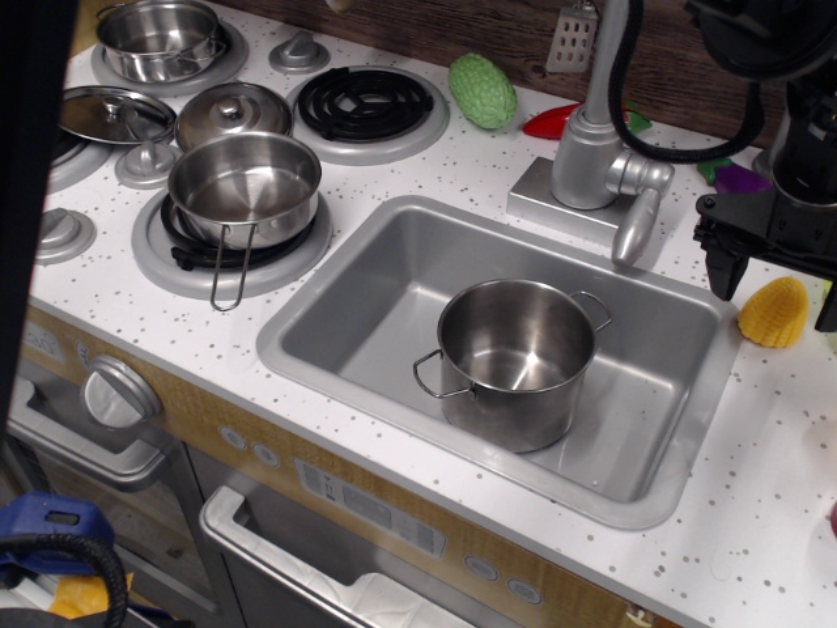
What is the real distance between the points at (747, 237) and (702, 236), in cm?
2.2
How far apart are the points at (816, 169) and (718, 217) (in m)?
0.07
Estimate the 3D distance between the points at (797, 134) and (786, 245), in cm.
6.9
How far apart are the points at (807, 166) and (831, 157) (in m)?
0.02
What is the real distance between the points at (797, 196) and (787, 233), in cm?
3.8
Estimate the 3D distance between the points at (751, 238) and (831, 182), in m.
0.08
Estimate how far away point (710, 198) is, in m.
0.41
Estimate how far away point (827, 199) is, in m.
0.34
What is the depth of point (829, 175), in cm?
33.2
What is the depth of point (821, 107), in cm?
32.5
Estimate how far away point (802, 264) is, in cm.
40.4
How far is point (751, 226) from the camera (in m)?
0.40
